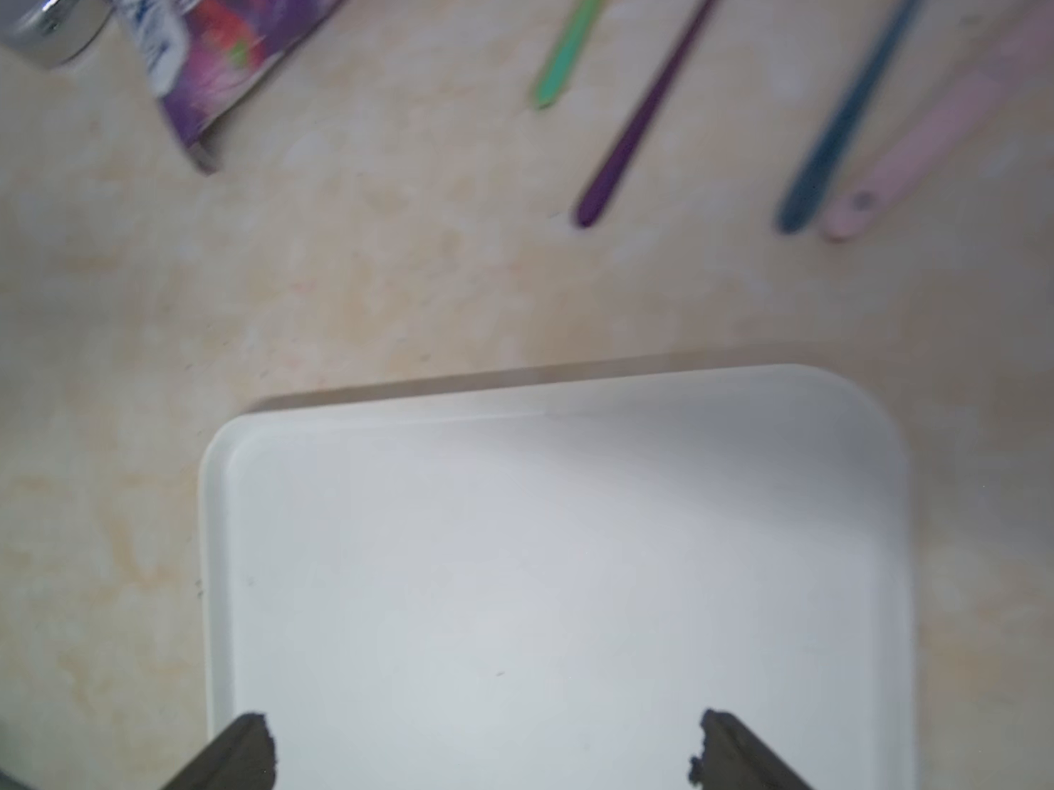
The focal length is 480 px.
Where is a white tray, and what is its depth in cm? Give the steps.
Location: (553, 515)
Opposite edges: (206, 618), (914, 605)
Apparent size = √((914 - 206)² + (618 - 605)²) = 708 px
True size ≈ 32.1 cm
Distance from the camera = focal length · true size / apparent size = 480 · 32.1 / 708 = 21.8 cm
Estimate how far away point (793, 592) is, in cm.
17.2
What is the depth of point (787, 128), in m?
0.171
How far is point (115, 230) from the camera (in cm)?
29.1
